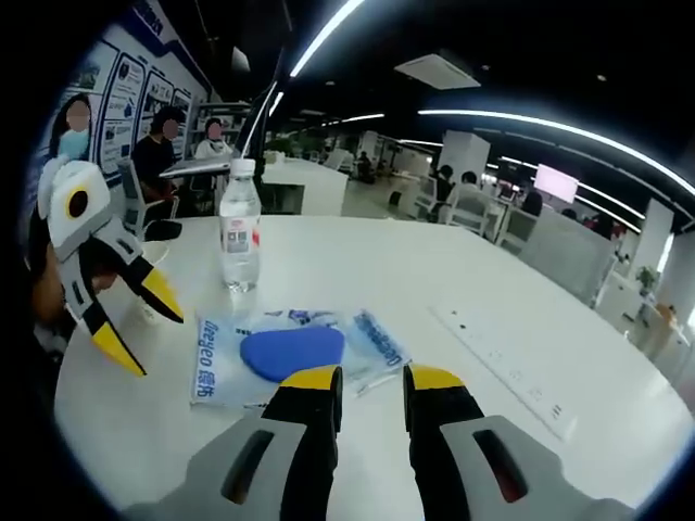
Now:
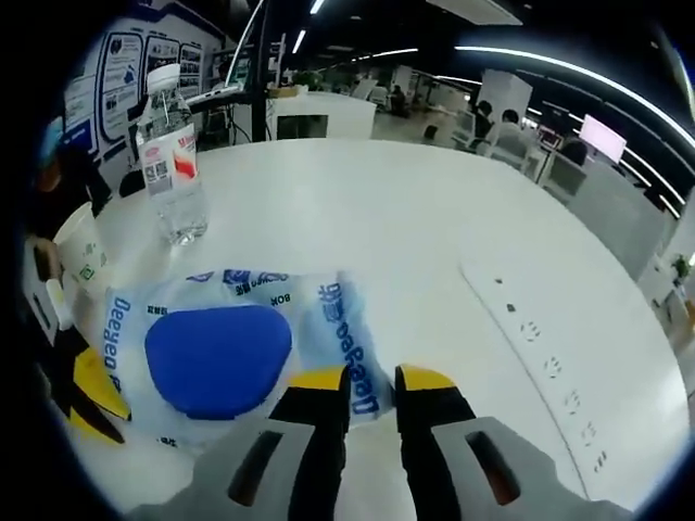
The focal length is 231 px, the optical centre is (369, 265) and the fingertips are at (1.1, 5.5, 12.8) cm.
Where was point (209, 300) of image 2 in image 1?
[286, 325]
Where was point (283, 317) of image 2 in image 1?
[339, 332]
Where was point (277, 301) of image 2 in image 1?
[330, 326]
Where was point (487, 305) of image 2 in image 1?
[456, 334]
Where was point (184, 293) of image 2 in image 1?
[264, 322]
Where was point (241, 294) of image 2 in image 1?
[304, 324]
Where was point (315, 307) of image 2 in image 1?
[355, 328]
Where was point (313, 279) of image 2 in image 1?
[347, 313]
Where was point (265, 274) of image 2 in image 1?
[318, 312]
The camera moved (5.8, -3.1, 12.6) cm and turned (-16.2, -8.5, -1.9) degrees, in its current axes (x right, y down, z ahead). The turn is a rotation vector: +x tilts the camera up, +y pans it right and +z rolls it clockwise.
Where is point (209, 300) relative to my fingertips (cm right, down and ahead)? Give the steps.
Match in image 1: (286, 325)
Lens distortion: too large to triangulate
Estimated depth ≈ 13.5 cm
Right of the camera ≈ -11.5 cm
Down from the camera ≈ 2.5 cm
From the fingertips = (right, down, depth) - fingertips = (-11.5, 2.5, 13.5) - (1.1, 5.5, 12.8) = (-12.6, -3.0, 0.7) cm
Between the fingers? no
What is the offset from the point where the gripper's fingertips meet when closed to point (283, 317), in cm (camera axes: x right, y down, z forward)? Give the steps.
Match in image 1: (339, 332)
Lens distortion: small
Without the rotation = (339, 332) rotated by (16.2, 8.5, 1.9) degrees = (373, 264)
Disparity in x = 373 - 283 = 90 px
Pixels from centre = 373 - 369 = 4 px
Depth = (focal length · move right - pixels from centre · move ahead) / disparity = (231 · 5.8 - 4 · 12.6) / 90 = (1339.8 - 50.4) / 90 = 1289.4 / 90 = 14.3 cm
Right of the camera ≈ -5.6 cm
Down from the camera ≈ 3.4 cm
From the fingertips = (right, down, depth) - fingertips = (-5.6, 3.4, 14.3) - (1.1, 5.5, 12.8) = (-6.7, -2.1, 1.5) cm
Between the fingers? no
